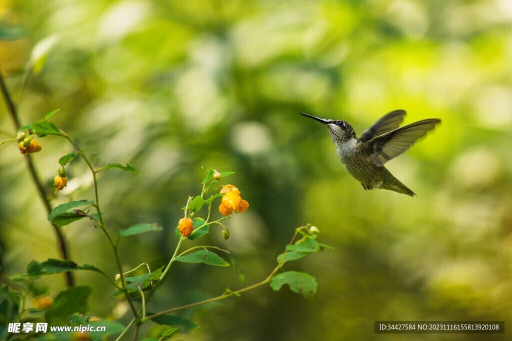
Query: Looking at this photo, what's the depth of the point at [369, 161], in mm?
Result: 496 millimeters
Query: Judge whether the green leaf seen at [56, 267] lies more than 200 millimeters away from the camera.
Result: Yes
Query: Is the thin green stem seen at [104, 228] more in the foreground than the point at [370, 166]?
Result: Yes
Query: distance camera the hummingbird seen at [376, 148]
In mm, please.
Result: 495 millimeters
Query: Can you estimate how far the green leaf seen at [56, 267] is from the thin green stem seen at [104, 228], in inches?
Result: 1.3 inches
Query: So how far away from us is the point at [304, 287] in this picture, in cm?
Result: 36.2 centimeters
